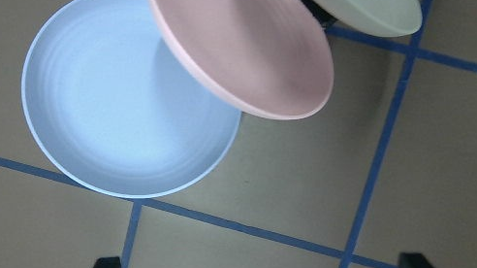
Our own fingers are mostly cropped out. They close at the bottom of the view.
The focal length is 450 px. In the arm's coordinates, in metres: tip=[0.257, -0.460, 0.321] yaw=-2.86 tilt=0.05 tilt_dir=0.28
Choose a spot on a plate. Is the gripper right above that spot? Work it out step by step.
Plate: pixel (118, 116)
Spot straight below the gripper: (251, 121)
Error right in the image: about -0.132 m
Error up in the image: about 0.014 m
Image right, in the arm's axes = (cos(yaw), sin(yaw)) = (cos(-2.86), sin(-2.86)) = (-0.961, -0.278)
Image up, in the arm's axes = (-sin(yaw), cos(yaw)) = (0.278, -0.961)
Move = error right * image right + error up * image up = -0.132 * (-0.961, -0.278) + 0.014 * (0.278, -0.961) = (0.131, 0.023) m
Target = tip + move = (0.257, -0.460) + (0.131, 0.023) = (0.388, -0.437) m
Length of the move = sqrt(0.131^2 + 0.023^2) = 0.133 m
Lined up (within 0.02 m)? 0.133 >= 0.02, so no
